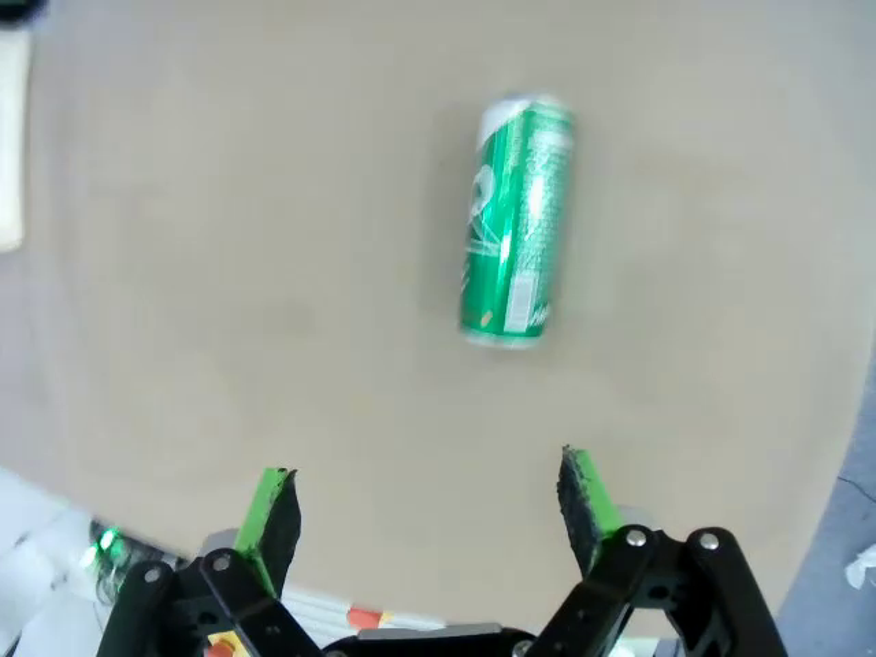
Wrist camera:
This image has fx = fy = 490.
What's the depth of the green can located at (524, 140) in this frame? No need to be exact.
Approximately 24 centimetres
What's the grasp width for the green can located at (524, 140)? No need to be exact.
Approximately 5 centimetres
